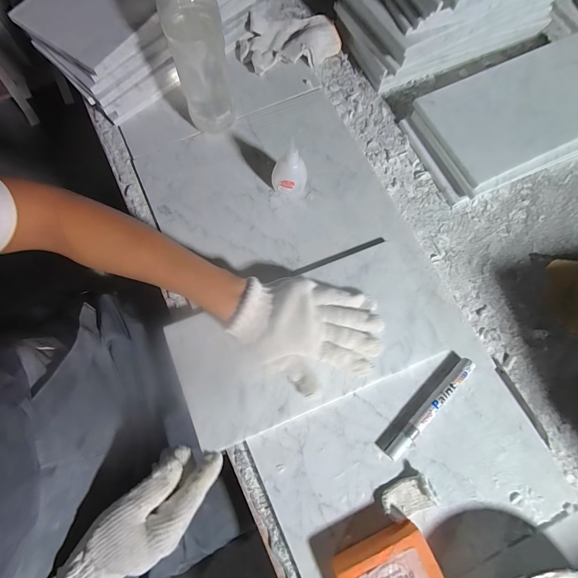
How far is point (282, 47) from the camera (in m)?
0.45
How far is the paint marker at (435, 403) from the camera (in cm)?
34.2
